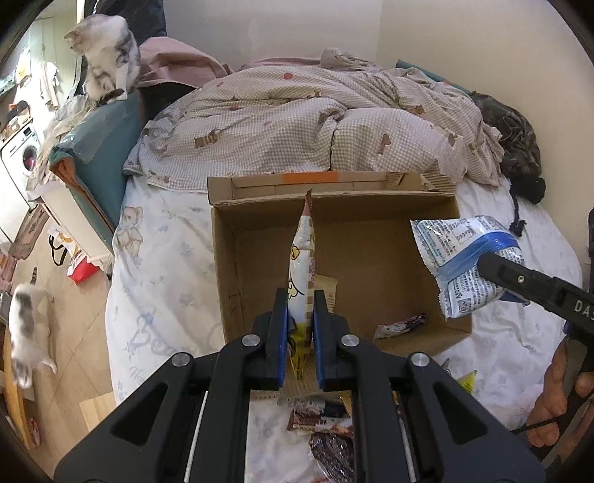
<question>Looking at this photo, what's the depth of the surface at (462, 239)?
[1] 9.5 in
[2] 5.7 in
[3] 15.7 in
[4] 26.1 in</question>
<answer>2</answer>
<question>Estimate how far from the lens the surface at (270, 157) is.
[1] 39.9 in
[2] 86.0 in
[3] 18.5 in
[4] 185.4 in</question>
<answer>3</answer>
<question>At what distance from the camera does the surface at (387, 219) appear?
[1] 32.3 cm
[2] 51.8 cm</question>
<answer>1</answer>
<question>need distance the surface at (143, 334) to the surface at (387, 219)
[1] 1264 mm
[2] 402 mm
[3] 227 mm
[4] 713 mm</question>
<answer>2</answer>
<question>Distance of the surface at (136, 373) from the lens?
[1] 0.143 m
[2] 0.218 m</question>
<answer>2</answer>
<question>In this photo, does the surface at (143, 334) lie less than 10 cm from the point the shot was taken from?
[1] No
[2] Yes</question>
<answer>1</answer>
